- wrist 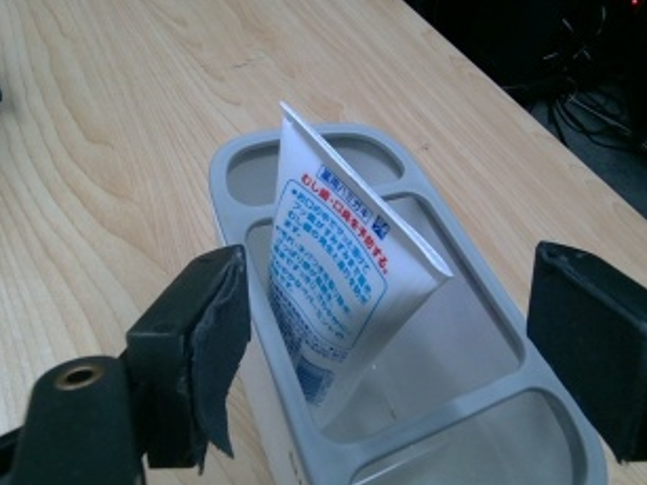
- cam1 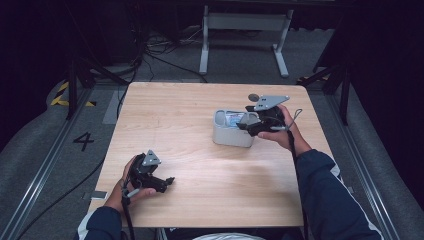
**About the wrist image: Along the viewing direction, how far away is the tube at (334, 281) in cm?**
That's 12.4cm.

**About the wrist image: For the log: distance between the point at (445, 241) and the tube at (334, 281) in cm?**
Around 5.7cm, point to point.

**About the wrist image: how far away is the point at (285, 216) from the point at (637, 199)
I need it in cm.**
164.6cm or so.

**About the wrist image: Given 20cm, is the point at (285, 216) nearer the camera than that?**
yes

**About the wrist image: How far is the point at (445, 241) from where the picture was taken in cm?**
16.2cm from the camera.

